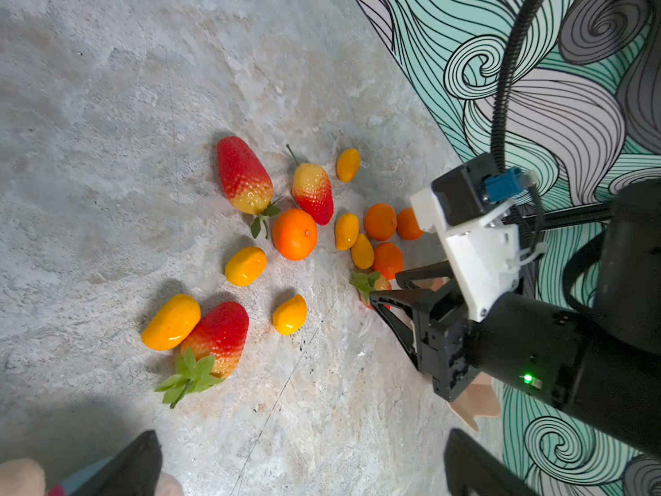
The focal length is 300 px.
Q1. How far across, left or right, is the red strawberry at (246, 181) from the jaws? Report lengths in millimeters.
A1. Left 43 mm

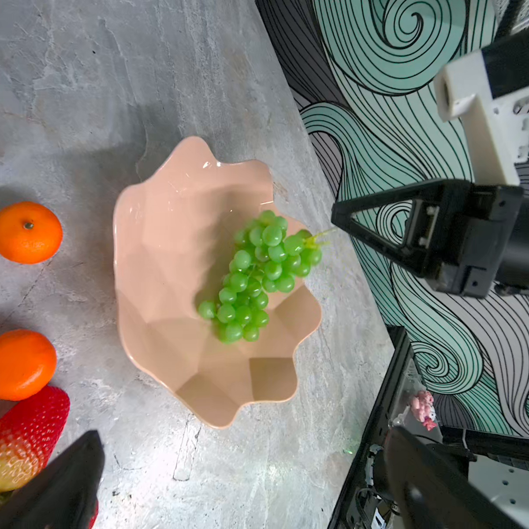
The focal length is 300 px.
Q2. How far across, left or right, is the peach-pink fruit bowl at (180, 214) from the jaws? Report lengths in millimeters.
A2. Left 66 mm

